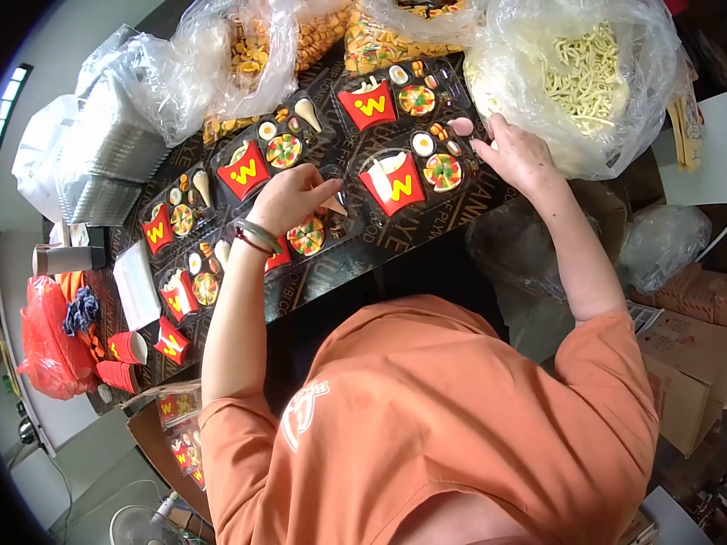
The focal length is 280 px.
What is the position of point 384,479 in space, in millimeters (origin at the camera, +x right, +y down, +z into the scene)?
(11, 146, 157)

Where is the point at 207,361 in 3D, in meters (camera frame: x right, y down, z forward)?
(-0.186, 0.102, 0.278)

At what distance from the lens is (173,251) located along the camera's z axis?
0.440 m

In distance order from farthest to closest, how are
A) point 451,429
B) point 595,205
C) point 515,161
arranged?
point 595,205, point 515,161, point 451,429

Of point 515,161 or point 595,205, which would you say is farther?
point 595,205

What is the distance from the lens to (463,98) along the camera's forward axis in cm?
35.7

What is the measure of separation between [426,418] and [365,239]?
10.66 inches

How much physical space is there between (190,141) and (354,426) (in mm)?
556

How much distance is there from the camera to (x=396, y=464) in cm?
16.8

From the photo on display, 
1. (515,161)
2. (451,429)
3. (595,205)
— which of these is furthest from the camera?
(595,205)

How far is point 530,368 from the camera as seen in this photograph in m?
0.232

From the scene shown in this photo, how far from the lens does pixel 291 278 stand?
0.421 meters

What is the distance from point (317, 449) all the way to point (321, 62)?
55.4cm

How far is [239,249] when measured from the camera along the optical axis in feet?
0.889

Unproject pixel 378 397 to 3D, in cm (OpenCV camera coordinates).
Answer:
(1.1, 10.9, 22.4)

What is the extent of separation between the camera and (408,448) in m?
0.179

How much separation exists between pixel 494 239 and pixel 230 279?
703 mm

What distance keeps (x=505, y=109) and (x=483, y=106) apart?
4.0 centimetres

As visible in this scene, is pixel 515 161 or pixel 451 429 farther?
pixel 515 161

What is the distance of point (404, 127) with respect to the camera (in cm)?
37.9

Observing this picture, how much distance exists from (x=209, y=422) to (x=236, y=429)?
0.051 meters

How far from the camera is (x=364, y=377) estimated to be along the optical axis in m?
0.244
